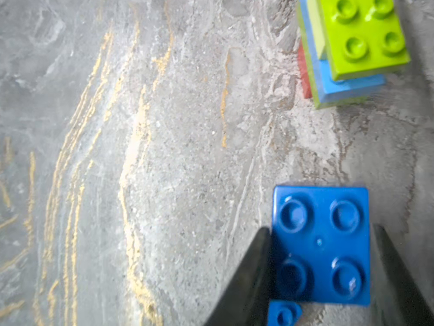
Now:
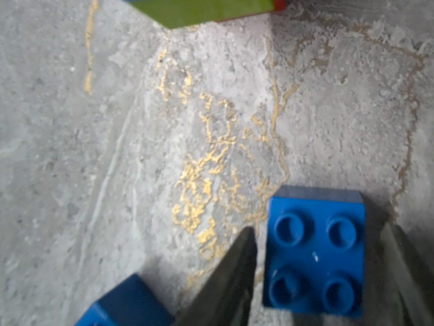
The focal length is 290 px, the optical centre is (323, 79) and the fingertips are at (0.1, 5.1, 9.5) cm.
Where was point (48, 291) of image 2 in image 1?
[206, 278]
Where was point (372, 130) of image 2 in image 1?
[394, 166]
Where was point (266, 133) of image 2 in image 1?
[336, 170]
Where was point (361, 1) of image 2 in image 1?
[383, 94]
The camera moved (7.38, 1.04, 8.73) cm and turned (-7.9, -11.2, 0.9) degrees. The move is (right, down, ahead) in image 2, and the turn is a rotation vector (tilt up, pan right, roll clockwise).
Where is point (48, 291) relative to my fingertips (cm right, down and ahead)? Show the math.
Match in image 1: (206, 278)
Lens distortion: small
Corrected for the turn = (206, 278) rotated by (7.9, 11.2, -0.9) degrees = (276, 217)
Shift in x = 276 - 48 = 228 px
Pixels from centre = 276 - 323 = -47 px
Depth = (focal length * move right - pixels from centre * move ahead) / shift = (290 * 7.38 - (-47) * 8.73) / 228 = (2140.2 - (-410.31)) / 228 = 2550.51 / 228 = 11.2 cm
Right of the camera ≈ -10.6 cm
Down from the camera ≈ 7.7 cm
Offset = (right, down, depth) - fingertips = (-10.6, 7.7, 11.2) - (0.1, 5.1, 9.5) = (-10.7, 2.6, 1.7) cm
Is that point where the fingertips would close? no
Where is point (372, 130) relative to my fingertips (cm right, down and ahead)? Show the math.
Match in image 1: (394, 166)
Lens distortion: small
Corrected for the turn = (394, 166) rotated by (7.9, 11.2, -0.9) degrees = (456, 127)
Shift in x = 456 - 372 = 84 px
Pixels from centre = 456 - 323 = 133 px
Depth = (focal length * move right - pixels from centre * move ahead) / shift = (290 * 7.38 - 133 * 8.73) / 84 = (2140.2 - 1161.09) / 84 = 979.11 / 84 = 11.7 cm
Right of the camera ≈ 2.0 cm
Down from the camera ≈ 1.9 cm
Offset = (right, down, depth) - fingertips = (2.0, 1.9, 11.7) - (0.1, 5.1, 9.5) = (1.9, -3.2, 2.2) cm
Is that point where the fingertips would close? no
